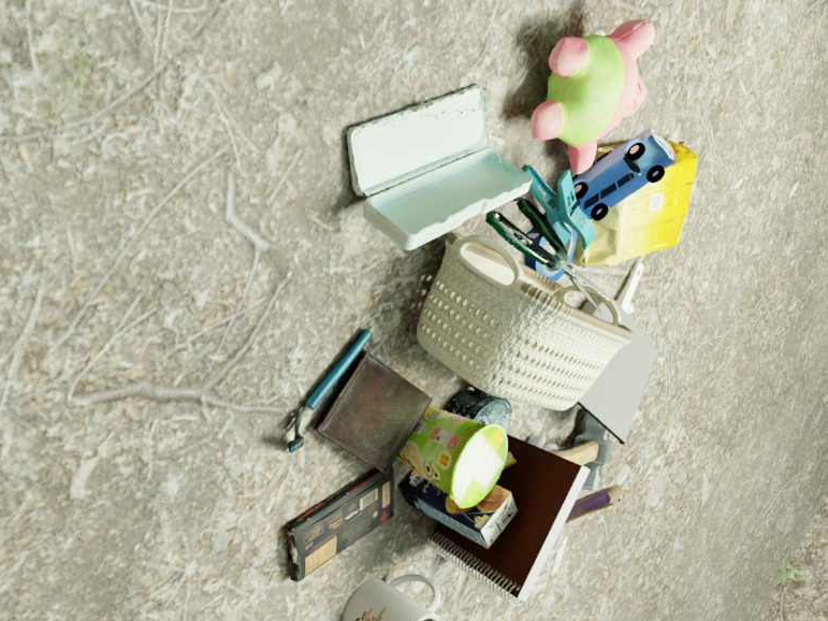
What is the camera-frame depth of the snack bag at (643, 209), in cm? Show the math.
Edges: (692, 150), (582, 266)
True size across the view ≈ 21.7 cm
Size in pixels = √((692 − 582)² + (266 − 150)²) = 160 px
Focal length ≈ 990 px
Depth = focal length × true size ÷ size in pixels = 990 × 21.7 ÷ 160 = 134.3 cm
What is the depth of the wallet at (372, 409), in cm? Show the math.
Edges: (396, 372), (347, 452)
True size across the view ≈ 10.0 cm
Size in pixels = √((396 − 347)² + (452 − 372)²) = 94 px
Depth = focal length × true size ÷ size in pixels = 990 × 10.0 ÷ 94 = 105.3 cm
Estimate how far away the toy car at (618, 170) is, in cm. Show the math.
Edges: (578, 204), (669, 144)
True size across the view ≈ 13.3 cm
Size in pixels = √((669 − 578)² + (204 − 144)²) = 109 px
Depth = focal length × true size ÷ size in pixels = 990 × 13.3 ÷ 109 = 120.8 cm
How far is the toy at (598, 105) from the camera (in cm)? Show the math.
Edges: (643, 19), (541, 140)
True size across the view ≈ 18.6 cm
Size in pixels = √((643 − 541)² + (140 − 19)²) = 158 px
Depth = focal length × true size ÷ size in pixels = 990 × 18.6 ÷ 158 = 116.5 cm
